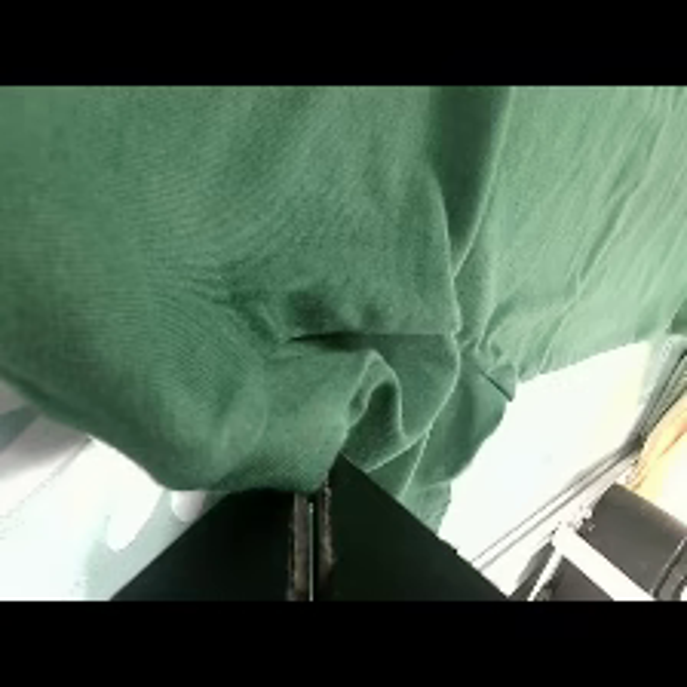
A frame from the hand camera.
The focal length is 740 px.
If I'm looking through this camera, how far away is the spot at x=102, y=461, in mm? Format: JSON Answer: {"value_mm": 148}
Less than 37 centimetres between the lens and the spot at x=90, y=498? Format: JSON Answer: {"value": true}
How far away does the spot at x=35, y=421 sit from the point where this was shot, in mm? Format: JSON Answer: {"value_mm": 130}
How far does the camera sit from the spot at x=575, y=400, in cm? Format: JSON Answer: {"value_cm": 45.1}
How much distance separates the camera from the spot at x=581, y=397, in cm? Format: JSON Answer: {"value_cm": 46.1}
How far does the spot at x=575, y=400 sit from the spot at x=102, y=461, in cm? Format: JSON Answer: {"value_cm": 36.3}
